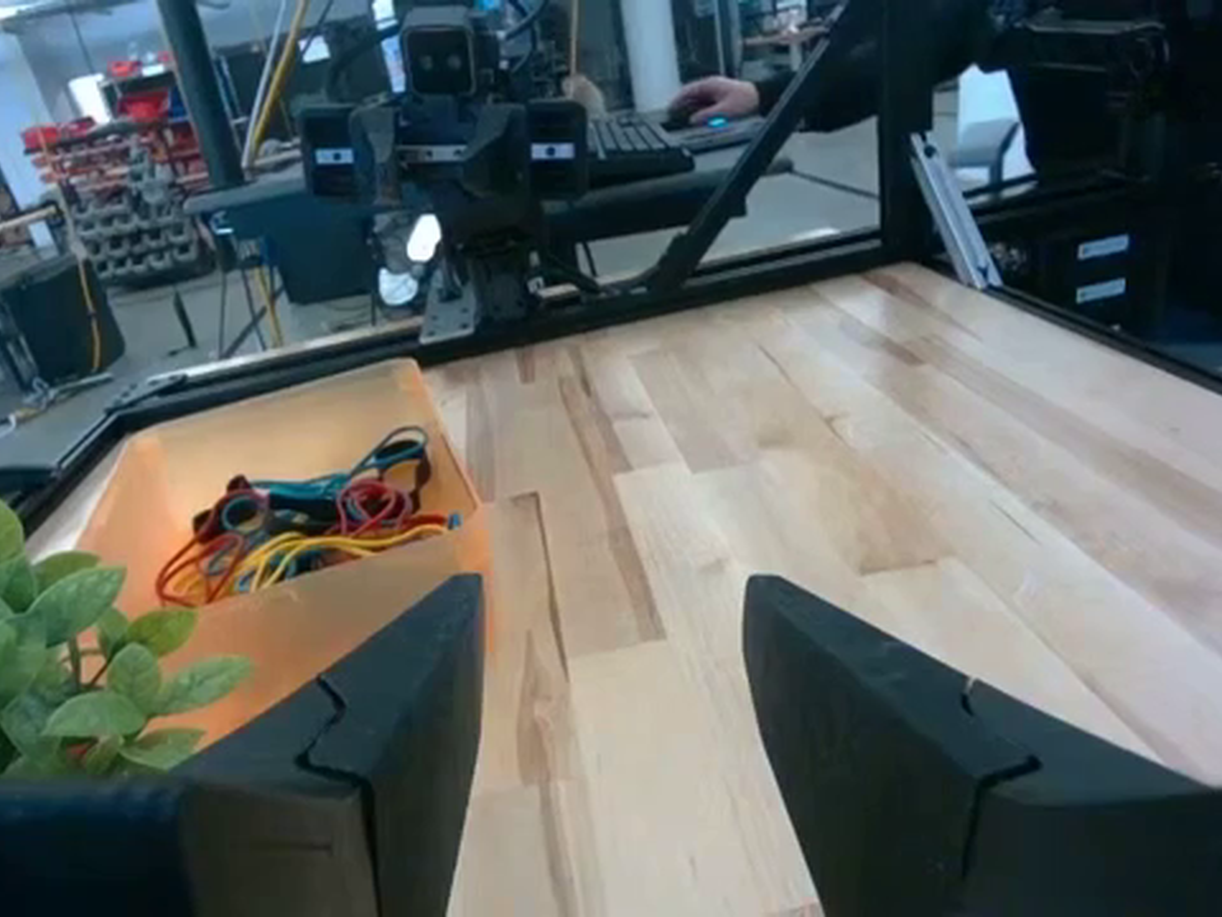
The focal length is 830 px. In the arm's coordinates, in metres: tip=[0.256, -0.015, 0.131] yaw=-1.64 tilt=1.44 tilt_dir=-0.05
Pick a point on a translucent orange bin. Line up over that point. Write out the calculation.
Translucent orange bin: at (294, 434)
Spot straight below the gripper: below the image
Gap right in the image ~ -0.163 m
Gap up in the image ~ 0.315 m
Image right, in the arm's axes = (cos(yaw), sin(yaw)) = (cos(-1.64), sin(-1.64)) = (-0.069, -0.998)
Image up, in the arm's axes = (-sin(yaw), cos(yaw)) = (0.998, -0.069)
Move = gap right * image right + gap up * image up = -0.163 * (-0.069, -0.998) + 0.315 * (0.998, -0.069) = (0.326, 0.141) m
New position = tip + move = (0.256, -0.015) + (0.326, 0.141) = (0.582, 0.126) m
Distance to move = sqrt(0.326**2 + 0.141**2) = 0.355 m
Lined up already (within 0.02 m)? 0.355 >= 0.02, so no
